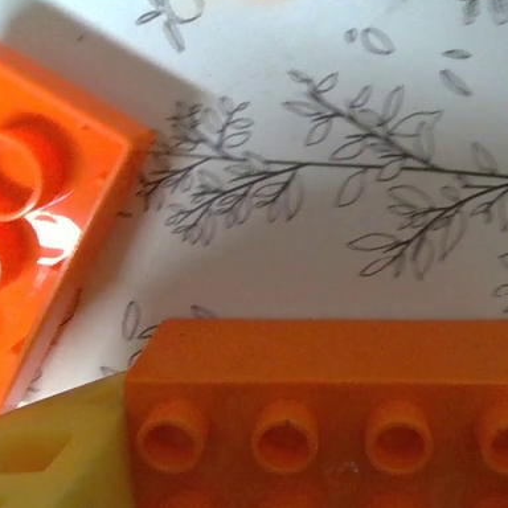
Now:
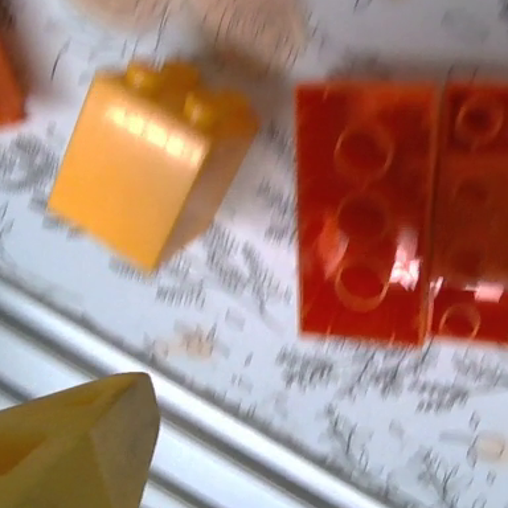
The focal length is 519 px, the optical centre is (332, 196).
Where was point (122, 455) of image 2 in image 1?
on the gripper
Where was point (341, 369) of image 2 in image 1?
out of view
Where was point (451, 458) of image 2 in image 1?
out of view
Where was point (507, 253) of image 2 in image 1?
moved
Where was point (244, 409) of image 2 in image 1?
out of view
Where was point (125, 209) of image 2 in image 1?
out of view
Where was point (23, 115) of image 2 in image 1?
out of view
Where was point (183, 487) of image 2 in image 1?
out of view
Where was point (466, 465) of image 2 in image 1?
out of view
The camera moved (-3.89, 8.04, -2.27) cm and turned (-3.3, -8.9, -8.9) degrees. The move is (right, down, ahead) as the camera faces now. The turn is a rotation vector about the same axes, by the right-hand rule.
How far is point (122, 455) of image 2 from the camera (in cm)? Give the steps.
Same point in image 1: it moves with the camera, so can't triangulate
Depth by eye ≈ 8.0 cm
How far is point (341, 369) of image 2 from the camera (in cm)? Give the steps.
Same point in image 1: out of view, so can't triangulate
Depth by eye ≈ 15.9 cm
